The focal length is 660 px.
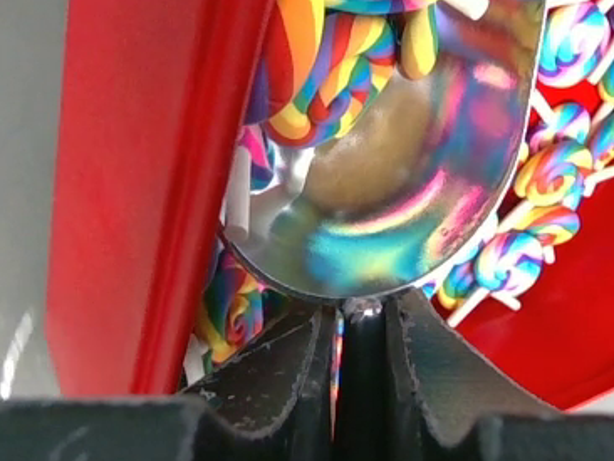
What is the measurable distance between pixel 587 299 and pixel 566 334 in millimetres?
14

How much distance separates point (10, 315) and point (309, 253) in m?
0.086

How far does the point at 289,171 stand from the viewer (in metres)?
0.121

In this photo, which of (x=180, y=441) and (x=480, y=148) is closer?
(x=180, y=441)

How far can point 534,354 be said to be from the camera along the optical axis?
0.708ft

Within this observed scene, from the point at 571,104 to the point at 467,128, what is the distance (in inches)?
3.40

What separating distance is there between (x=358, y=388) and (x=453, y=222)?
3.8cm

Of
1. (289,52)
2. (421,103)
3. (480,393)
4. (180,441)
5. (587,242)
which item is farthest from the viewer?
(587,242)

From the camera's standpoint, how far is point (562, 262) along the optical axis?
0.223m

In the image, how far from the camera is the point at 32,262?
0.535ft

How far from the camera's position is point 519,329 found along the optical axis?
222 millimetres

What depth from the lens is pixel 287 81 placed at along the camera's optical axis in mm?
108

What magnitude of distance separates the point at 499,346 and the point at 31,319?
0.469 feet

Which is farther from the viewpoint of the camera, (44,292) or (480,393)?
(44,292)

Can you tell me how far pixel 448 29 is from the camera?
0.407 ft

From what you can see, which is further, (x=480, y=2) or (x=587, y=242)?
(x=587, y=242)

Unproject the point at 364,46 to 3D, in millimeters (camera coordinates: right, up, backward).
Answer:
(11, 34, -117)

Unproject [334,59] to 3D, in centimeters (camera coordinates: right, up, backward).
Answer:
(0.5, 3.1, -11.6)

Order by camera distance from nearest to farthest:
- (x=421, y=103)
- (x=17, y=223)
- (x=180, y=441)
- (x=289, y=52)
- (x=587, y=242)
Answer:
1. (x=180, y=441)
2. (x=289, y=52)
3. (x=421, y=103)
4. (x=17, y=223)
5. (x=587, y=242)

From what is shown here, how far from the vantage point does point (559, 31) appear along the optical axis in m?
0.167

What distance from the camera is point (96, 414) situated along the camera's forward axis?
0.035 m

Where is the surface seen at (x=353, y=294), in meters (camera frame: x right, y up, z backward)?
(0.008, -0.011, -0.113)

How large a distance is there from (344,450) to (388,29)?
74 mm
